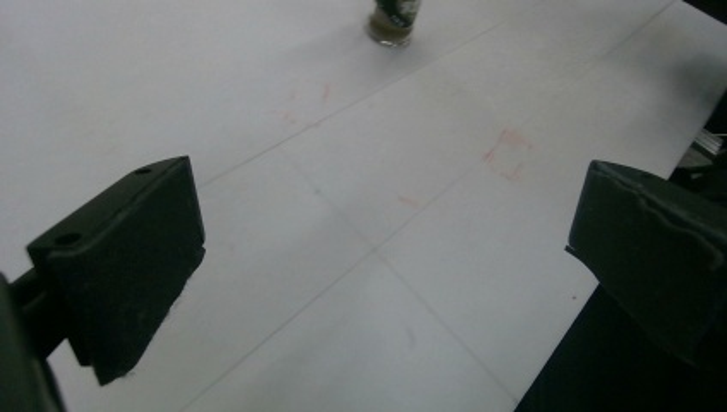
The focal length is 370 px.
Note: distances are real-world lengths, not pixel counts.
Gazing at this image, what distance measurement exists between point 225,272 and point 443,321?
0.387 ft

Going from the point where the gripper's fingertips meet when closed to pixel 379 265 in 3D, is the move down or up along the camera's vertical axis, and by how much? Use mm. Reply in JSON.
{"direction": "down", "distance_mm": 38}

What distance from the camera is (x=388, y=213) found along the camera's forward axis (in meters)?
0.229

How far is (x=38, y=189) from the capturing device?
0.194m

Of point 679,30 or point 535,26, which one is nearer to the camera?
point 535,26

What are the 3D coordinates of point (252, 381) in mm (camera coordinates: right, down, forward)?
(-50, 80, 169)

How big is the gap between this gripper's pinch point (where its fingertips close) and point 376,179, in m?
0.133

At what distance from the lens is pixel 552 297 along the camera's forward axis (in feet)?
0.729

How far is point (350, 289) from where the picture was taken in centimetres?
20.0

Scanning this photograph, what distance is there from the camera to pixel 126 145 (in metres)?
0.218

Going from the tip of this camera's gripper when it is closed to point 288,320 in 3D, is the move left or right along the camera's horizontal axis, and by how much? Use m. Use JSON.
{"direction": "left", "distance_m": 0.042}

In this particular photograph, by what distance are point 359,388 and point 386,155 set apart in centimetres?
14.4

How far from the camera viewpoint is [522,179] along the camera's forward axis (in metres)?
0.266

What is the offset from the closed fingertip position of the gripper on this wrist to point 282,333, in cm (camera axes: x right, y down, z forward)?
(-4.5, 6.7, 7.4)

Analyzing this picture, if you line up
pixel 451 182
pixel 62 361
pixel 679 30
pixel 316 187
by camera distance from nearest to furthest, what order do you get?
pixel 62 361, pixel 316 187, pixel 451 182, pixel 679 30

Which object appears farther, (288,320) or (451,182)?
(451,182)

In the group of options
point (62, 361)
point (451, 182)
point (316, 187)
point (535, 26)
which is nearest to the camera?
point (62, 361)

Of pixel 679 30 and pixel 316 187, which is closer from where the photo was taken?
pixel 316 187

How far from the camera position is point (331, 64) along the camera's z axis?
287 millimetres

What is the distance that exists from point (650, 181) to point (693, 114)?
390 mm

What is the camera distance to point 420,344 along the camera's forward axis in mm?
193

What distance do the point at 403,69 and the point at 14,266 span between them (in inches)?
10.71

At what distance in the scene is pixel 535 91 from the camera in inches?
12.66

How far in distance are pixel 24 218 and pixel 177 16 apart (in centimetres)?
18.1

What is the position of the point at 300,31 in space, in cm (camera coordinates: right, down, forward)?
(-5.1, -14.2, 30.1)

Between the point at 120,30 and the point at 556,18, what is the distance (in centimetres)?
40.8

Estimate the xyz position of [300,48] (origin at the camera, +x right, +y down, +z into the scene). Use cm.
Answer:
(-4.9, -12.3, 29.0)
